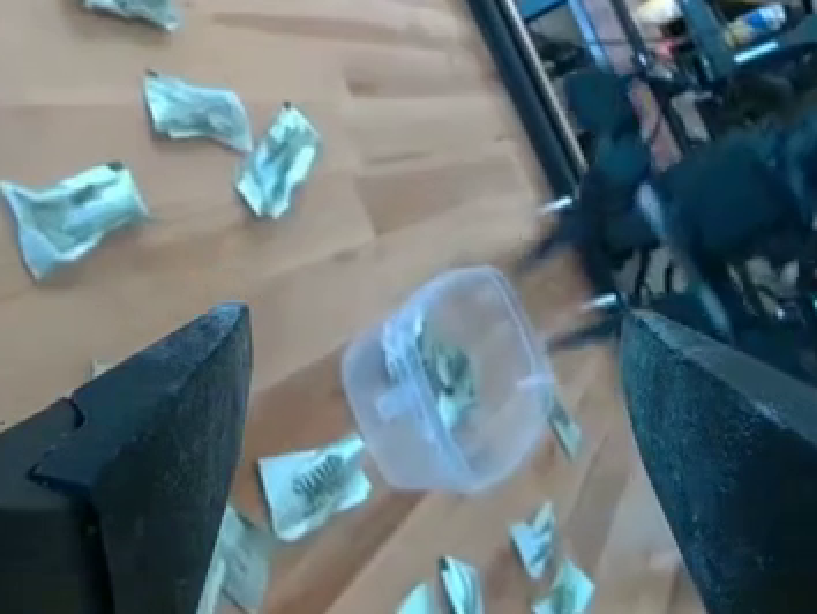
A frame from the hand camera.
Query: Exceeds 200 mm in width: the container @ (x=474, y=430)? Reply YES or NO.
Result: NO
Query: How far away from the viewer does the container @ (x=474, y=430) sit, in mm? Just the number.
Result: 414
